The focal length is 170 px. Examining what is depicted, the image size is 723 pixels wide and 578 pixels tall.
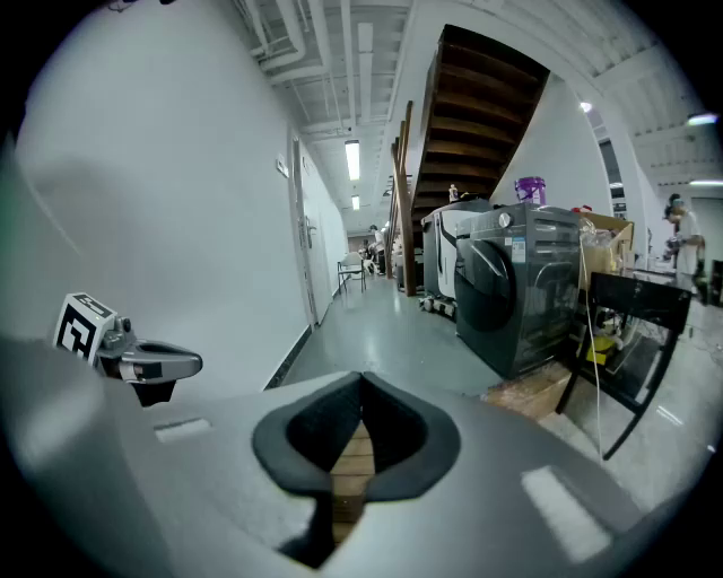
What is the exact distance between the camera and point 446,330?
1.352 metres

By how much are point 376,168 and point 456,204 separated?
2.678 m

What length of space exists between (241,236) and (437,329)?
5.077 ft

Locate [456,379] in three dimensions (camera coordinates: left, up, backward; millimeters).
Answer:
(-503, -482, -787)

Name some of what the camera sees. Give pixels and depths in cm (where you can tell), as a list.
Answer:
- dark grey washing machine (514, 297): 61.0 cm
- black metal table (639, 298)
- staircase (476, 114)

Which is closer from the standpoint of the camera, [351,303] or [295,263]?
[295,263]

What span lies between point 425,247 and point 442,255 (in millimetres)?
298

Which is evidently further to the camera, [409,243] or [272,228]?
[409,243]

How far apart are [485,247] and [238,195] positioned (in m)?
1.272

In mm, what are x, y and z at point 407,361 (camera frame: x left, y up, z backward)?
(-284, -461, -1031)

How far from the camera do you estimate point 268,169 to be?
37.74 inches

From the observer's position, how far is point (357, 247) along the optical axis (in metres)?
4.399

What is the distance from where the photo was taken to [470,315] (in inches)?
37.25

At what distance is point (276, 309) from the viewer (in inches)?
40.74

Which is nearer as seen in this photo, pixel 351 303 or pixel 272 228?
pixel 272 228

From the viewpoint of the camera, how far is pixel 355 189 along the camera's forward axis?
3.847 m

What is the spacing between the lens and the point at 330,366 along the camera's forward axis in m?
1.081

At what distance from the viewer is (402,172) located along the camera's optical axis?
2.139 metres
